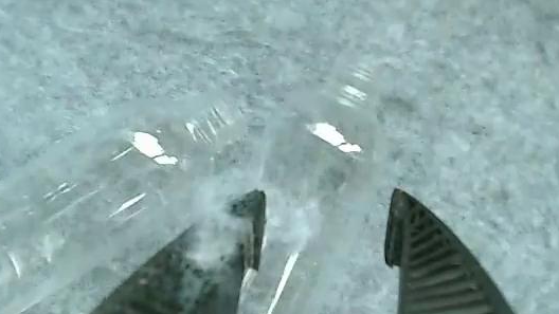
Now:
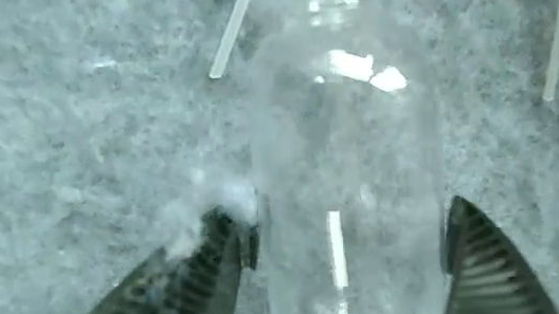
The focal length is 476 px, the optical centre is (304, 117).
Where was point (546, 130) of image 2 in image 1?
out of view
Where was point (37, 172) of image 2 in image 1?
out of view
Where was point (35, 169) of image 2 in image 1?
out of view
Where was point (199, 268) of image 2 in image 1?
on the gripper
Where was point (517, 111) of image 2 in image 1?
out of view
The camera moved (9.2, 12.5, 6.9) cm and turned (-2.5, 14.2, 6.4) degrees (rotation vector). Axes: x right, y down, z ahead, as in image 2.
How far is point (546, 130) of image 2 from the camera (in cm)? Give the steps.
Match in image 1: out of view, so can't triangulate
Depth by eye ≈ 14.2 cm
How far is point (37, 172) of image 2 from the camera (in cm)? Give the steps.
Match in image 1: out of view, so can't triangulate
Depth by eye ≈ 12.1 cm
